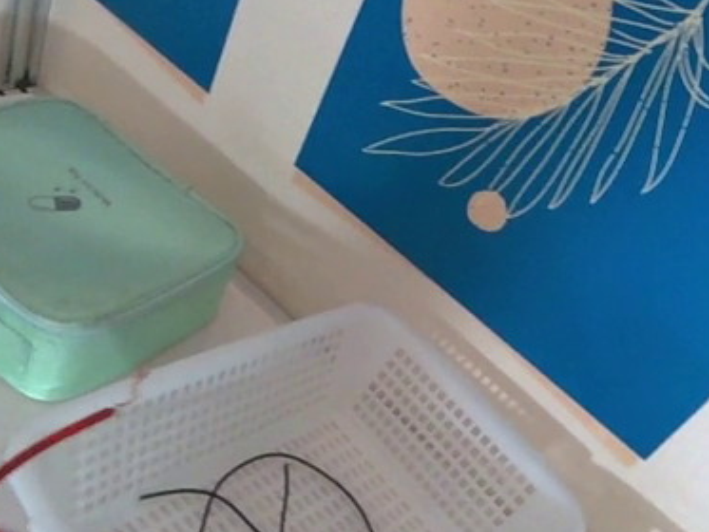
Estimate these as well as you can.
- What's the z-distance of the point at (59, 274) from the camera? In cm, please. Write numbers in words.
- Fifty-five centimetres.
- Let me check the distance from the point at (470, 196) to the point at (249, 525). In cm, please. Write numbers in words.
- Thirty-two centimetres.
- What's the range from the camera to the point at (141, 234)? In cm, please. Write numbers in words.
- Sixty-two centimetres.
